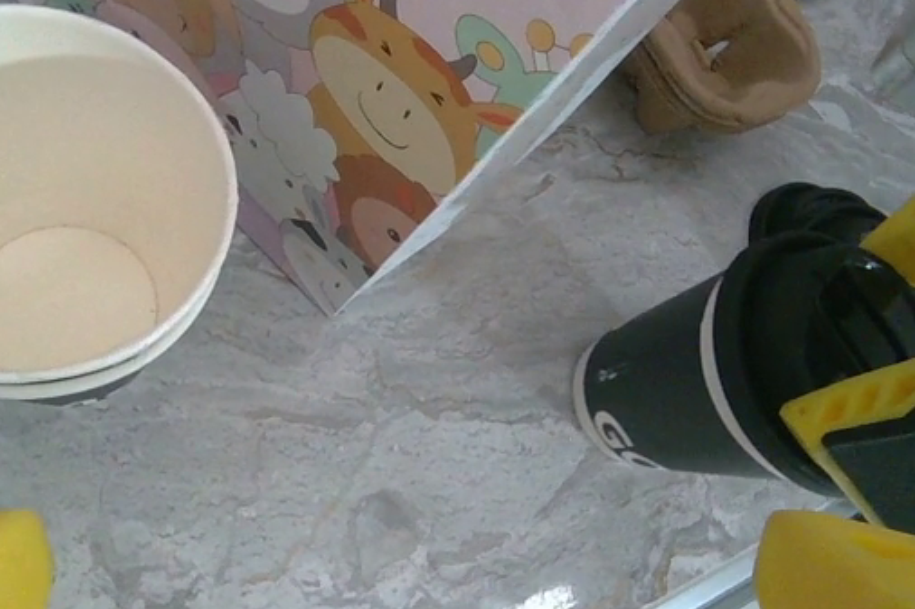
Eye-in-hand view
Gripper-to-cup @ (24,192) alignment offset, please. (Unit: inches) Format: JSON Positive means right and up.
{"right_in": -4.7, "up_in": 0.1}
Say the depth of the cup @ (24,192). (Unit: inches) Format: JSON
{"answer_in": 8.8}
